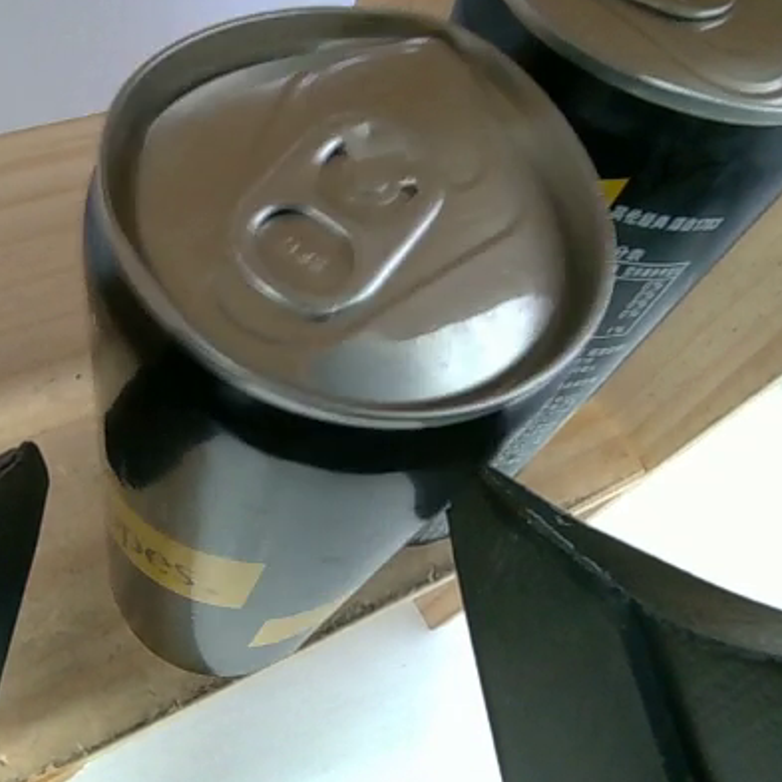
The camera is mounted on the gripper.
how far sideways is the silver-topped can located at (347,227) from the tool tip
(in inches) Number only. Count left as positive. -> -0.5
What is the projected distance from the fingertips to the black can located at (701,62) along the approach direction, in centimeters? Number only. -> 1.1
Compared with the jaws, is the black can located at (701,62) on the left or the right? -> right
